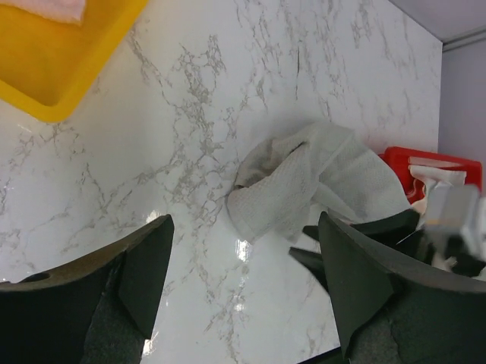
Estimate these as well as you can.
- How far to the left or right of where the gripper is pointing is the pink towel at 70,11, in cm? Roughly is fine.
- Left 16 centimetres.
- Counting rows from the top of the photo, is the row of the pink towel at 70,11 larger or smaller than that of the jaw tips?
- Smaller.
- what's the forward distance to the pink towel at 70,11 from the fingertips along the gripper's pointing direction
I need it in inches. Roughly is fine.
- 8 inches.
